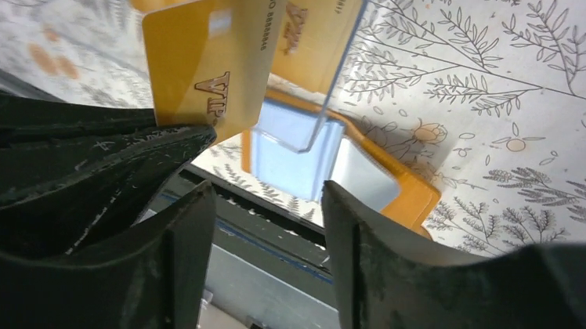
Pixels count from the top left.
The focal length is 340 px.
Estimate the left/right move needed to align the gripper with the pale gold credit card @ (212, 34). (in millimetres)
left by 19
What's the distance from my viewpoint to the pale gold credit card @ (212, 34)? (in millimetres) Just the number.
115
